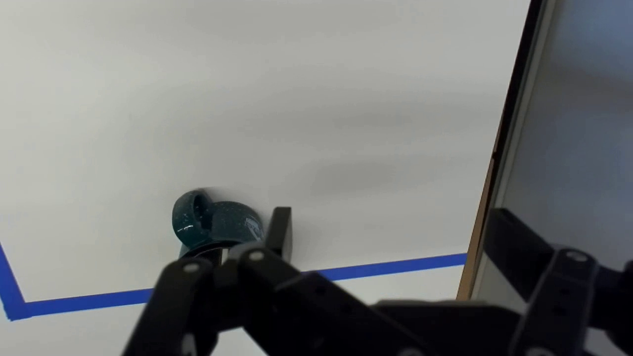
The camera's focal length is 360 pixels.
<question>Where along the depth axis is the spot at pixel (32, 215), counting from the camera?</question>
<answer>Approximately 40.6 centimetres.</answer>
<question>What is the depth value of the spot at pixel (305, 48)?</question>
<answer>Approximately 38.5 centimetres.</answer>
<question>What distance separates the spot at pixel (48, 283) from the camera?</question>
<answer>Approximately 44.7 centimetres.</answer>
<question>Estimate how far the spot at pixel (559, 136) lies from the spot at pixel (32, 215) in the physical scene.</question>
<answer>Approximately 81.8 centimetres.</answer>
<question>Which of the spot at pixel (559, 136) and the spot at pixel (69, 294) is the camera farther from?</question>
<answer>The spot at pixel (559, 136).</answer>
